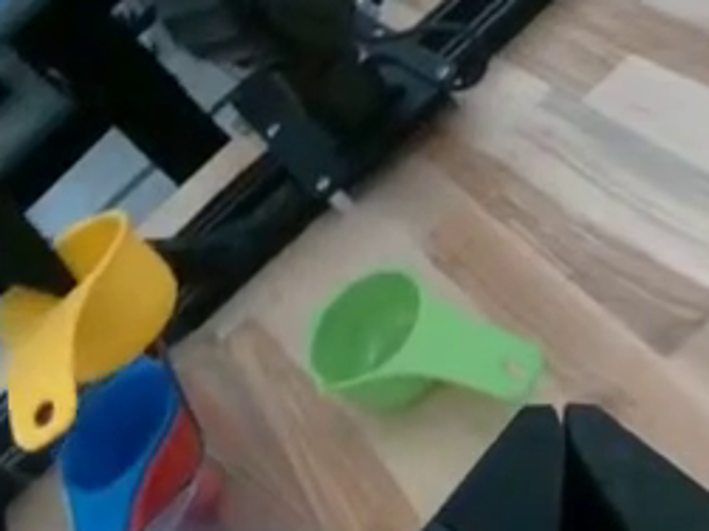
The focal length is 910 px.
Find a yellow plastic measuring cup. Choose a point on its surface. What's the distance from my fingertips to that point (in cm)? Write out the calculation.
Where the fingertips would meet: pixel (562, 446), depth ≈ 10.9 cm
Yellow plastic measuring cup: pixel (74, 337), depth ≈ 39.0 cm
Forward = object depth − fingertip depth = 39.0 − 10.9 = 28.1 cm
Right of the fingertips ≈ -18.2 cm
Down from the fingertips ≈ 0.1 cm
Total distance = √(forward² + right² + down²) = √(28.1² + (-18.2)² + 0.1²) = 33.5 cm
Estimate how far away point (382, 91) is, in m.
0.62
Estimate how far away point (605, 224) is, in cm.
48.0
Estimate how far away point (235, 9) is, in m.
0.53
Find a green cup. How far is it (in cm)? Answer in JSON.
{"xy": [399, 343], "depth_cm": 47.8}
